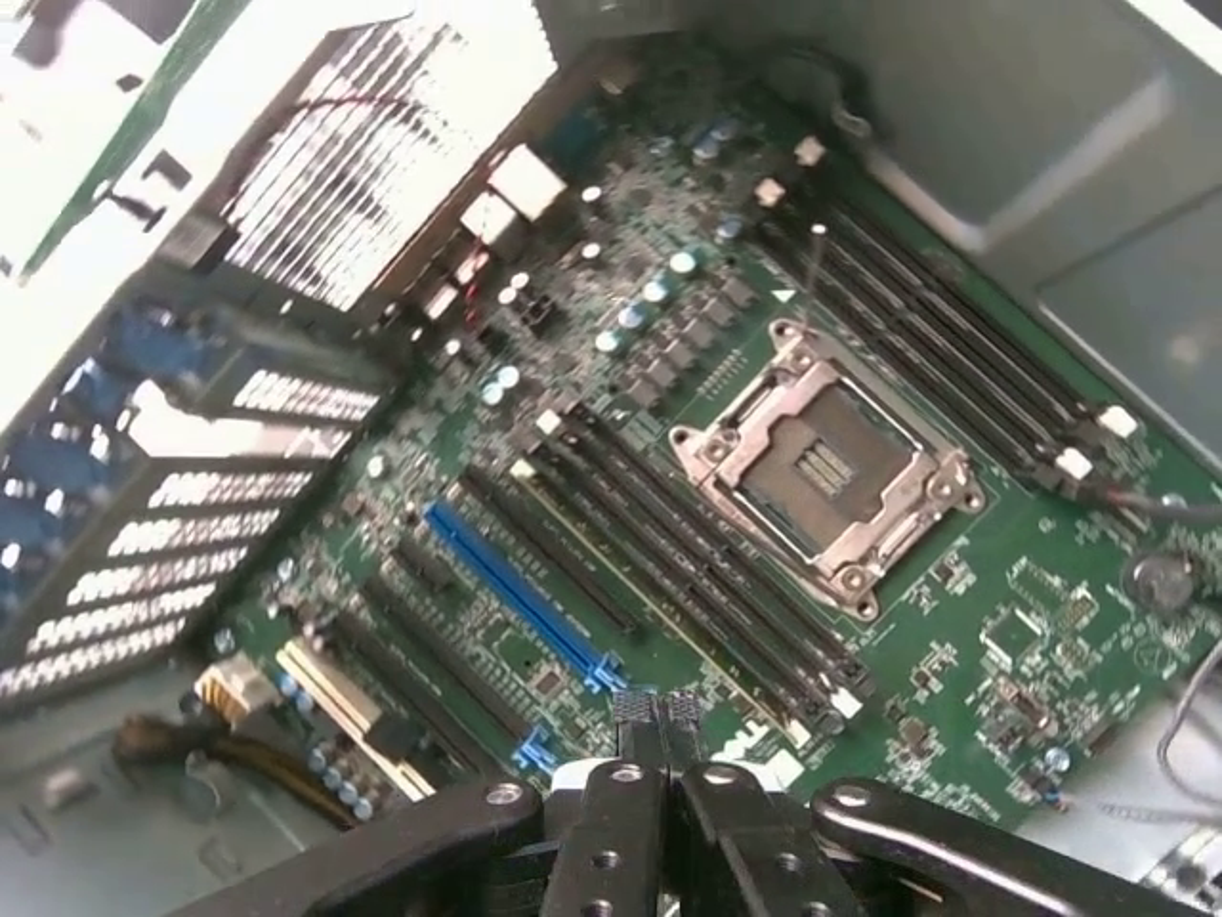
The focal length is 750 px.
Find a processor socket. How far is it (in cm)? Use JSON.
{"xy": [821, 463], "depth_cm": 28.2}
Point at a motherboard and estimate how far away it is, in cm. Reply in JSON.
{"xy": [732, 447], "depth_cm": 28.6}
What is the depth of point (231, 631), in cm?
31.6
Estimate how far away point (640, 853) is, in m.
0.085
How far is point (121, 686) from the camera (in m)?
0.280
